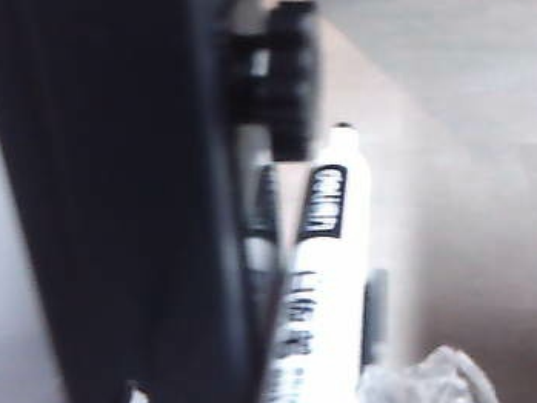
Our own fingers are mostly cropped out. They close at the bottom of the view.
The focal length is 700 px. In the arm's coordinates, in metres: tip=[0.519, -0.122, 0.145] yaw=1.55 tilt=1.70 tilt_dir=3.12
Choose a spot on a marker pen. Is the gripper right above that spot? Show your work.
Marker pen: at (314, 293)
Going straight down, the gripper lands at: (254, 391)
Gap right in the image ≈ 0.008 m
Gap up in the image ≈ 0.022 m
Image right, in the arm's axes = (cos(yaw), sin(yaw)) = (cos(1.55), sin(1.55)) = (0.021, 1.000)
Image up, in the arm's axes = (-sin(yaw), cos(yaw)) = (-1.000, 0.021)
Move = gap right × image right + gap up × image up = 0.008 × (0.021, 1.000) + 0.022 × (-1.000, 0.021) = (-0.022, 0.008) m
Goal = tip + move = (0.519, -0.122) + (-0.022, 0.008) = (0.497, -0.114) m
Length of the move = √((-0.022)² + 0.008²) = 0.023 m
Lined up (within 0.02 m)? 0.023 ≥ 0.02, so no
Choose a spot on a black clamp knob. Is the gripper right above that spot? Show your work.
Black clamp knob: at (271, 77)
Going straight down, the gripper lands at: (254, 391)
Gap right in the image ≈ 0.004 m
Gap up in the image ≈ 0.009 m
Image right, in the arm's axes = (cos(yaw), sin(yaw)) = (cos(1.55), sin(1.55)) = (0.021, 1.000)
Image up, in the arm's axes = (-sin(yaw), cos(yaw)) = (-1.000, 0.021)
Move = gap right × image right + gap up × image up = 0.004 × (0.021, 1.000) + 0.009 × (-1.000, 0.021) = (-0.009, 0.004) m
Goal = tip + move = (0.519, -0.122) + (-0.009, 0.004) = (0.510, -0.118) m
Length of the move = √((-0.009)² + 0.004²) = 0.010 m
Lined up (within 0.02 m)? 0.010 < 0.02, so yes
